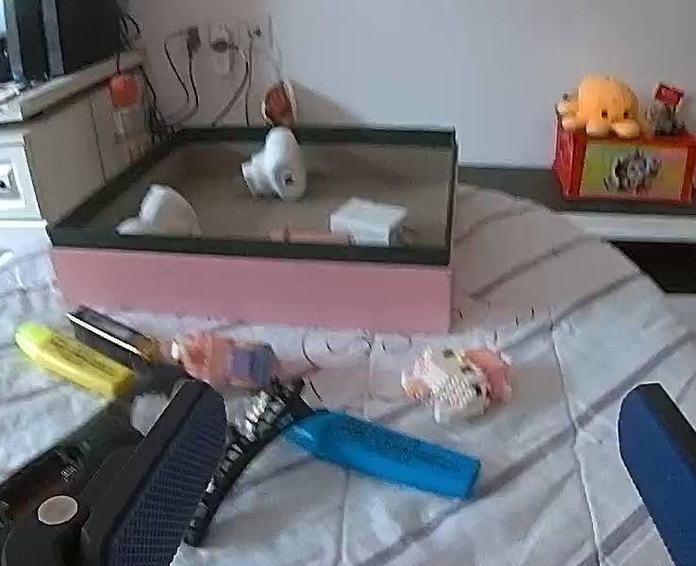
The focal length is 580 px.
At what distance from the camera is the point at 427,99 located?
137.7cm

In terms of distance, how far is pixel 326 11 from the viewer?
130.0 cm

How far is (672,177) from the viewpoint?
1161 mm

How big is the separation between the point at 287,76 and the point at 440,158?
0.996 metres

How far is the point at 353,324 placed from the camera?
0.354 m

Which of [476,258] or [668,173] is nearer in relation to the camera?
[476,258]

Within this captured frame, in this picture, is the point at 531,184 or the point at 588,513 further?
the point at 531,184

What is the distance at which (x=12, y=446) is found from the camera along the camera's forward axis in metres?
0.271

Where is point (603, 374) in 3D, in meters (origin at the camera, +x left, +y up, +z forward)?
(-0.140, -0.053, 0.299)

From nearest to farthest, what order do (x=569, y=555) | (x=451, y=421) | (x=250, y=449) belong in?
(x=569, y=555)
(x=250, y=449)
(x=451, y=421)

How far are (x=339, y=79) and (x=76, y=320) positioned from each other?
1.174m

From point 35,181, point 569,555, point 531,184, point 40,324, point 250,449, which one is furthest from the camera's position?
point 531,184

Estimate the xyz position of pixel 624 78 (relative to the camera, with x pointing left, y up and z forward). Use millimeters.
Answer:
(-679, 502, 1260)

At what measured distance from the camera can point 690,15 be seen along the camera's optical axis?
1.143 metres

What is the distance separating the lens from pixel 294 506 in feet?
0.802

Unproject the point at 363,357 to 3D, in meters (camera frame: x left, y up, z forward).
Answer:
(-0.008, -0.043, 0.331)

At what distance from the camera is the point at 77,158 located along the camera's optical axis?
3.896 ft

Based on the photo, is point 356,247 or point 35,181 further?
point 35,181

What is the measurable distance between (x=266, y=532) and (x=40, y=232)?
43.28 inches

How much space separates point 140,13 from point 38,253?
45.99 inches

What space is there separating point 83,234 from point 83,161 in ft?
3.217

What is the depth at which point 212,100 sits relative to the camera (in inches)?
56.83

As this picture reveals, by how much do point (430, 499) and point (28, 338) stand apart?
0.265m
